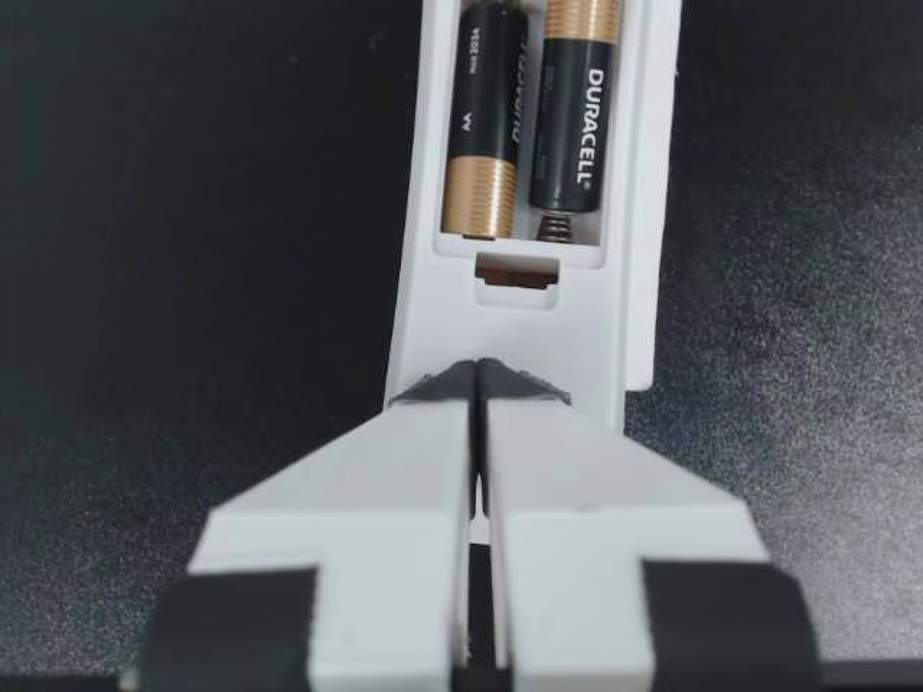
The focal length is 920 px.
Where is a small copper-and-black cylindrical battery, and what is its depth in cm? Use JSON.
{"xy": [485, 126], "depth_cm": 17.4}
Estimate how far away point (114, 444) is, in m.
0.20
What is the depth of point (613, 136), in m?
0.18
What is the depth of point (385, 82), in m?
0.21
